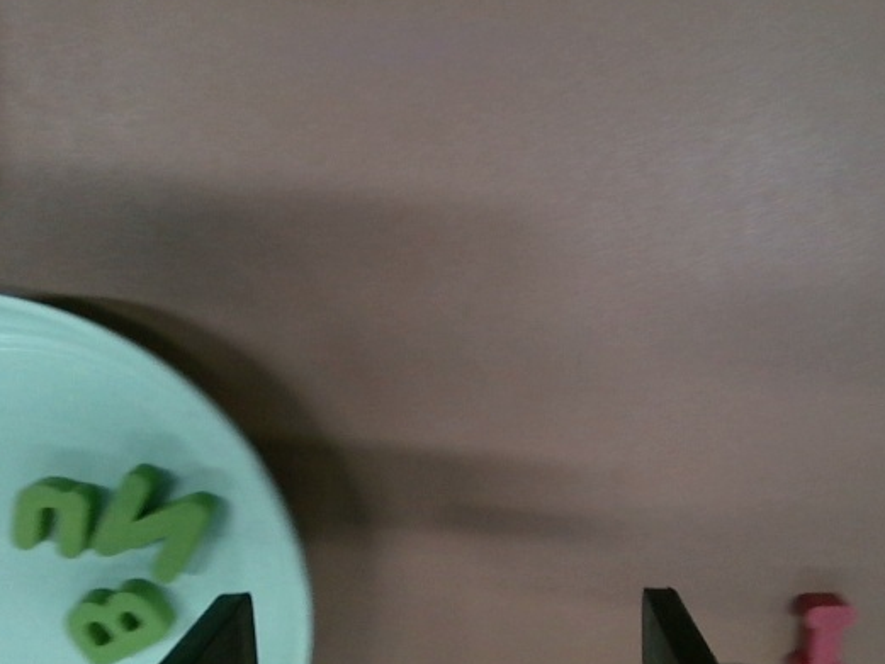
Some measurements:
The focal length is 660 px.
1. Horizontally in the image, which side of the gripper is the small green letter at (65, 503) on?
left
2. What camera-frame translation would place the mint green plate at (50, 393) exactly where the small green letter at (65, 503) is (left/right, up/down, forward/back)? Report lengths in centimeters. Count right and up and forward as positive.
[0.6, -3.6, -0.1]
